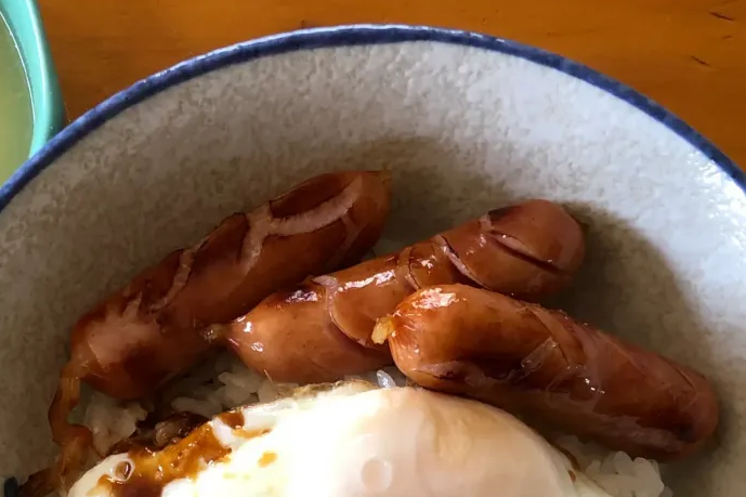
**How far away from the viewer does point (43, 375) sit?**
The camera is 0.306 m from point (43, 375).

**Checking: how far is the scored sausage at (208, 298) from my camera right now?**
0.301 m.

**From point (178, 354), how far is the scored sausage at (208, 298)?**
Around 0.013 m.

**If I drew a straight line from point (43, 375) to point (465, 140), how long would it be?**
They're about 0.093 m apart.

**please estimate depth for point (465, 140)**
Close to 0.295 m.

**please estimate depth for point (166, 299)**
Roughly 0.300 m from the viewpoint.

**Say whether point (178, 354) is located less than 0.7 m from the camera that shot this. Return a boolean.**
True

